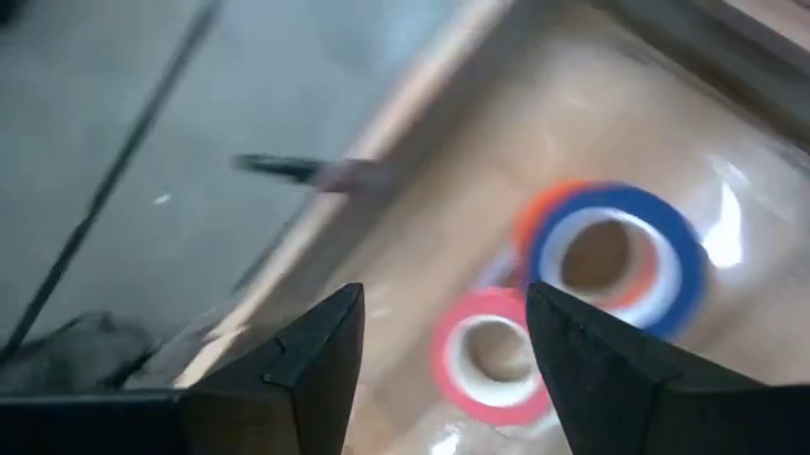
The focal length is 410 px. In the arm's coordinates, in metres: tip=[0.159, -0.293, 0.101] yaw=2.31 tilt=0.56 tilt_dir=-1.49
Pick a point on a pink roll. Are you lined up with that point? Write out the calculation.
Pink roll: pixel (492, 354)
Where the gripper would land: (530, 259)
Offset right in the picture ≈ -0.020 m
Offset up in the picture ≈ -0.053 m
Picture right, in the arm's axes = (cos(yaw), sin(yaw)) = (cos(2.31), sin(2.31)) = (-0.674, 0.739)
Picture up, in the arm's axes = (-sin(yaw), cos(yaw)) = (-0.739, -0.674)
Move = offset right · picture right + offset up · picture up = -0.020 · (-0.674, 0.739) + (-0.053) · (-0.739, -0.674) = (0.053, 0.021) m
Target = tip + move = (0.159, -0.293) + (0.053, 0.021) = (0.212, -0.272) m
Distance to move = √(0.053² + 0.021²) = 0.057 m
Lined up (within 0.02 m)? 0.057 ≥ 0.02, so no
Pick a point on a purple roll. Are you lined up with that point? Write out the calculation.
Purple roll: pixel (501, 268)
Where the gripper would land: (530, 259)
Offset right in the picture ≈ -0.015 m
Offset up in the picture ≈ -0.006 m
Picture right, in the arm's axes = (cos(yaw), sin(yaw)) = (cos(2.31), sin(2.31)) = (-0.674, 0.739)
Picture up, in the arm's axes = (-sin(yaw), cos(yaw)) = (-0.739, -0.674)
Move = offset right · picture right + offset up · picture up = -0.015 · (-0.674, 0.739) + (-0.006) · (-0.739, -0.674) = (0.015, -0.007) m
Target = tip + move = (0.159, -0.293) + (0.015, -0.007) = (0.174, -0.300) m
Distance to move = √(0.015² + (-0.007)²) = 0.017 m
Lined up (within 0.02 m)? 0.017 < 0.02, so yes
